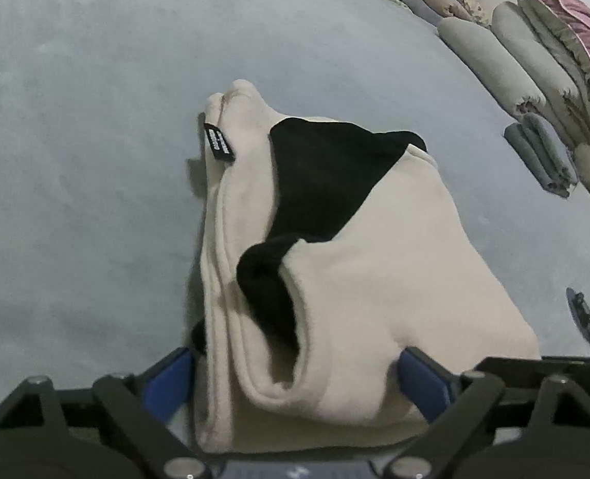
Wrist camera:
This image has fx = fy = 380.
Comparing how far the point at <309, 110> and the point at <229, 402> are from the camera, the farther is the point at <309, 110>.
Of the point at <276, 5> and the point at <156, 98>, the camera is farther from the point at <276, 5>.
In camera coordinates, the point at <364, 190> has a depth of 23.0 centimetres.
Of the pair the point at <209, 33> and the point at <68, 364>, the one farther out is the point at <209, 33>.
